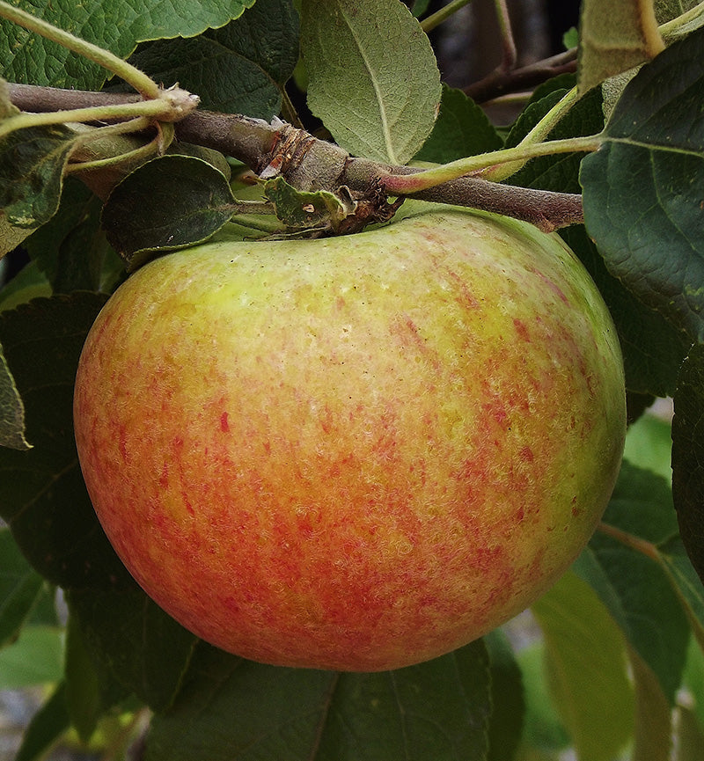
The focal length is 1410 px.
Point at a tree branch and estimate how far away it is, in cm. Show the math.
Location: (321, 158)
Endpoints: (13, 88), (581, 220)
Size in pixels = sqrt((581 - 13)^2 + (220 - 88)^2) = 583 px
True size: about 8.6 cm
Depth = focal length * true size / size in pixels = 1410 * 8.6 / 583 = 20.8 cm
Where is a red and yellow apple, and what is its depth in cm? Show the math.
Location: (352, 435)
Endpoints: (88, 475), (620, 391)
Size in pixels = sqrt((620 - 88)^2 + (475 - 391)^2) = 539 px
True size: about 7.2 cm
Depth = focal length * true size / size in pixels = 1410 * 7.2 / 539 = 18.8 cm
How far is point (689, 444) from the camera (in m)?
0.204
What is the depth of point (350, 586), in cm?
18.8
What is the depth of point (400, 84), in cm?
22.4
